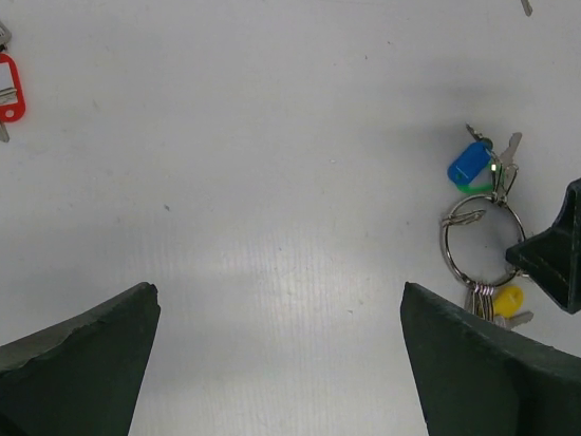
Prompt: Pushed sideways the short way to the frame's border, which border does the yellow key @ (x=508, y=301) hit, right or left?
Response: Right

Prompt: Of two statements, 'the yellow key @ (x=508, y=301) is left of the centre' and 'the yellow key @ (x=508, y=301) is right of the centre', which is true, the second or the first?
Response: The second

